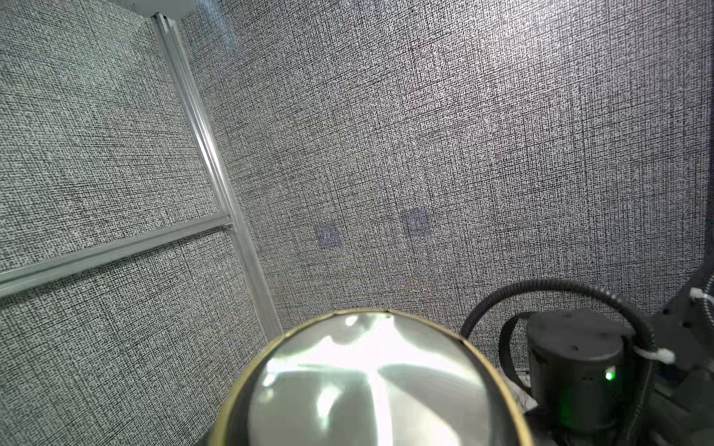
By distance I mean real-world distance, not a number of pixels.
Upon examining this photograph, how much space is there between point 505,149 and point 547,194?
117mm

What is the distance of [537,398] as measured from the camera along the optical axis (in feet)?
0.649

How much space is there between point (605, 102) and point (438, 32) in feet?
1.040

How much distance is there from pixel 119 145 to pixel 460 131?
69.6 cm

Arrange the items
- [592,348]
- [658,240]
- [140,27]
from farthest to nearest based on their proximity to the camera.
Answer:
[140,27], [658,240], [592,348]

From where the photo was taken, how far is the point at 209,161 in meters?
0.670

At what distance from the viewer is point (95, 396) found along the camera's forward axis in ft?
1.376

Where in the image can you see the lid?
(371,385)

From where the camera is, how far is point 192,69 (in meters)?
0.642

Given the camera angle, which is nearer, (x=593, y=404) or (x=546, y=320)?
(x=593, y=404)

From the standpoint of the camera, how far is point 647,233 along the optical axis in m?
0.467

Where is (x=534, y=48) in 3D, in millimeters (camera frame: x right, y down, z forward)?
(303, -299, 443)

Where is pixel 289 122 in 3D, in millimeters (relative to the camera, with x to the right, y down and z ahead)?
(-182, -238, 604)

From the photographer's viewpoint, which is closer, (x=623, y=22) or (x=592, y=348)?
(x=592, y=348)

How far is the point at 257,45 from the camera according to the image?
1.898 ft

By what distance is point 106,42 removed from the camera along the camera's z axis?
0.518 meters

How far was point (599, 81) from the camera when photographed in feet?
1.415

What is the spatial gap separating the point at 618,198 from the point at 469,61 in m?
0.369
